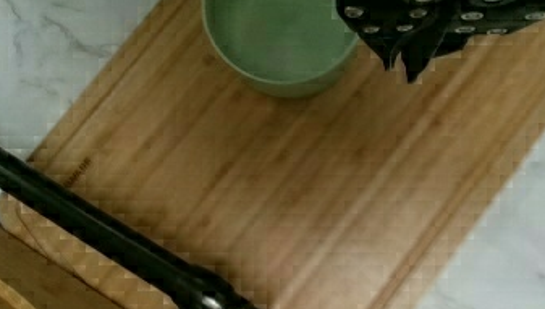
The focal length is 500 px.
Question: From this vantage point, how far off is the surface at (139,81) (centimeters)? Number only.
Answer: 40.5

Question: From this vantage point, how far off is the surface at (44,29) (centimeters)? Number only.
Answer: 44.7

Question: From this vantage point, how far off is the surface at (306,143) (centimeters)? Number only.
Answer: 37.8

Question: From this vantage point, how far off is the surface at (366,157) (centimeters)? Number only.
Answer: 36.9

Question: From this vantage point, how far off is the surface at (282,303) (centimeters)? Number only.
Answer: 36.0

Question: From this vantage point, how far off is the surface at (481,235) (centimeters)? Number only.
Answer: 35.7

